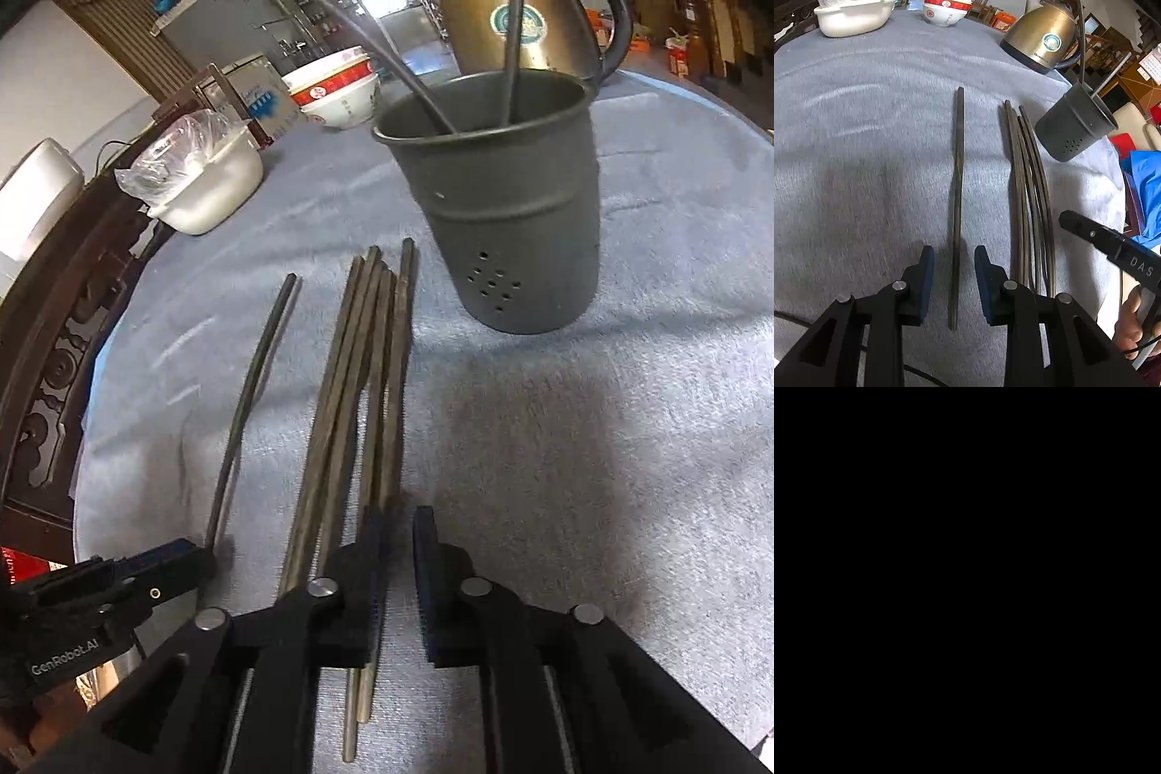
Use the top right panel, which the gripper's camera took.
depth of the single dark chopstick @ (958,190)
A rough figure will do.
0.16 metres
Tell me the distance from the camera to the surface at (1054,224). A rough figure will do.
0.19 metres
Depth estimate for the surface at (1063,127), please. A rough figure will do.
0.20 metres
